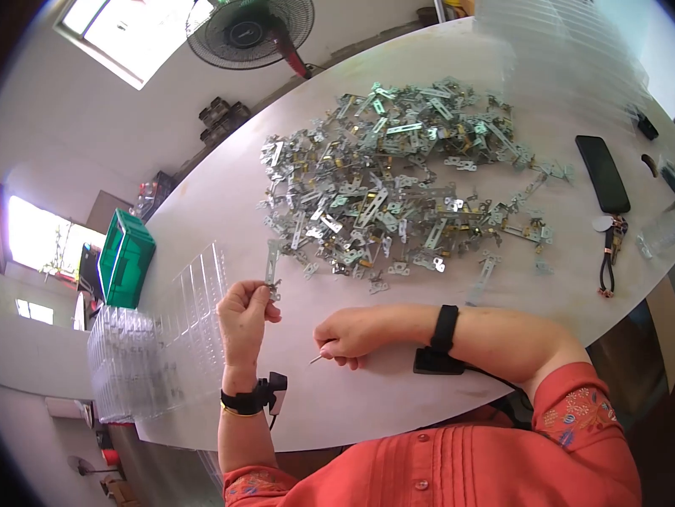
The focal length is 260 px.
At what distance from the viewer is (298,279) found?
482 mm

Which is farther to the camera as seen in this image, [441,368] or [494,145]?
[494,145]

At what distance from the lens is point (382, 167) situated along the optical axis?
441mm

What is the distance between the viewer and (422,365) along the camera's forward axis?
313 mm

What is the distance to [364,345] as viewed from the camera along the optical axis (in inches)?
12.51

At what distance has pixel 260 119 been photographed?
2.348ft

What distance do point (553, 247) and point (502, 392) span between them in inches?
8.94

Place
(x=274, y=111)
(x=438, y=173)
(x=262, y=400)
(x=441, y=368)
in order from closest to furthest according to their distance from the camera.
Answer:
(x=441, y=368)
(x=262, y=400)
(x=438, y=173)
(x=274, y=111)

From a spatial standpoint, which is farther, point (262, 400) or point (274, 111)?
point (274, 111)

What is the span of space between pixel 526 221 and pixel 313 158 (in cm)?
41.4

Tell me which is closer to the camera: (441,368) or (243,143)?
(441,368)

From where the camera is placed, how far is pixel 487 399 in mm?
294

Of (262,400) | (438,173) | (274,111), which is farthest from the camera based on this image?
(274,111)

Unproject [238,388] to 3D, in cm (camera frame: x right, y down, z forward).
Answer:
(-14.0, 18.2, 30.5)

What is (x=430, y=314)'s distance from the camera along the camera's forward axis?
0.295 m

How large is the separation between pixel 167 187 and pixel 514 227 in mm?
3350

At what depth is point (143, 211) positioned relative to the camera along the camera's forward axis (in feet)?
7.597

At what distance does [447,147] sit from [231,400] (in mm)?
539

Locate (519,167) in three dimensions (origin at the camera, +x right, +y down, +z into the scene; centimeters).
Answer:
(30.9, -15.3, 35.0)

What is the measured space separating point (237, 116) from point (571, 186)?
2.677m

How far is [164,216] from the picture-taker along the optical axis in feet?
2.692

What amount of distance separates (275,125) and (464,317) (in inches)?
26.03

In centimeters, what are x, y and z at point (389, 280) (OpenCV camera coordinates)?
(8.2, 4.3, 40.5)
